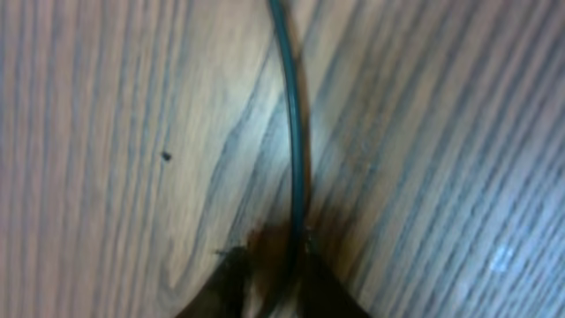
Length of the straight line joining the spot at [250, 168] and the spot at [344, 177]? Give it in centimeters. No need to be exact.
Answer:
3 cm
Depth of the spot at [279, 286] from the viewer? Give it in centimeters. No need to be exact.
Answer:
10 cm
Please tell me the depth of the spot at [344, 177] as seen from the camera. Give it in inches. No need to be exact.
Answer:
4 in
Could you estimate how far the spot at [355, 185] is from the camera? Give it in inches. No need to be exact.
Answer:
4 in
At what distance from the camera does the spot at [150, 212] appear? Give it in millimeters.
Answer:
110 mm
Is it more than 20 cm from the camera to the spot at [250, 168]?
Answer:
no
